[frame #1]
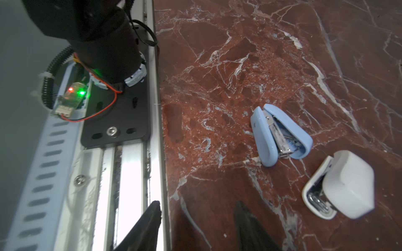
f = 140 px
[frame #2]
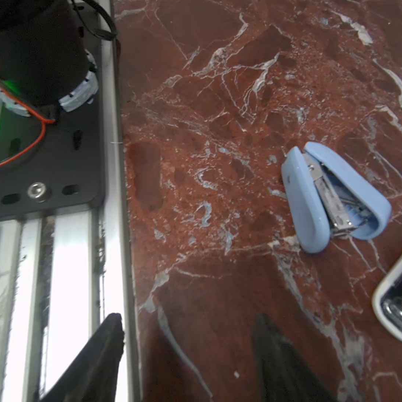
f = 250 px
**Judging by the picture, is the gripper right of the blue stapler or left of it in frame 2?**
Left.

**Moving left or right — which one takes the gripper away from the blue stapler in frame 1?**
Left.

